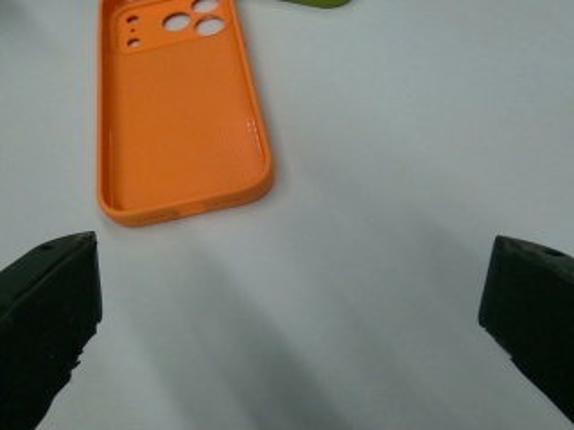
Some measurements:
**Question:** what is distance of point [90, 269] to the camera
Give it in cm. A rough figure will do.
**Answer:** 8 cm

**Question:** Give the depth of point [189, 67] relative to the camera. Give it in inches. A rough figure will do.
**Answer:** 8 in

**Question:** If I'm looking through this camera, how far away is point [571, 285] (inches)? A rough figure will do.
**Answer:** 3 in

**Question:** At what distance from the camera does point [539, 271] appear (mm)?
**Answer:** 77 mm

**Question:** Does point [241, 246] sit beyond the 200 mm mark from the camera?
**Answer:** Nope

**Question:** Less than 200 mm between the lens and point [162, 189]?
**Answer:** Yep

